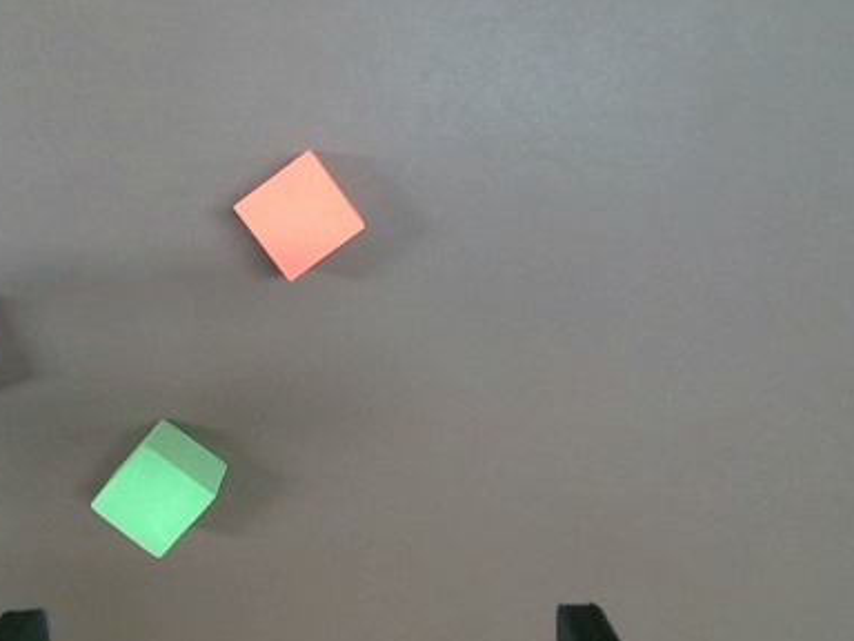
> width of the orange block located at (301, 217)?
From the image, the width of the orange block located at (301, 217) is estimated at 0.060 metres.
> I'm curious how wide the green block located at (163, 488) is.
The width across the green block located at (163, 488) works out to 0.059 metres.
